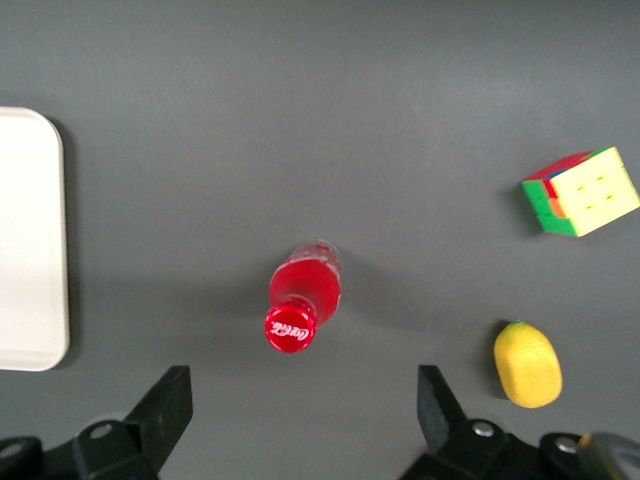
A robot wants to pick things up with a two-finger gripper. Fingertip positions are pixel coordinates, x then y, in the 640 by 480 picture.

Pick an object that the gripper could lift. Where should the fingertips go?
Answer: [[509, 402], [534, 319]]

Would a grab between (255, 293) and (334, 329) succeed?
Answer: Yes

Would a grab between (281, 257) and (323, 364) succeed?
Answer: Yes

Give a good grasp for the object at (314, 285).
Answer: [[266, 279], [335, 330]]

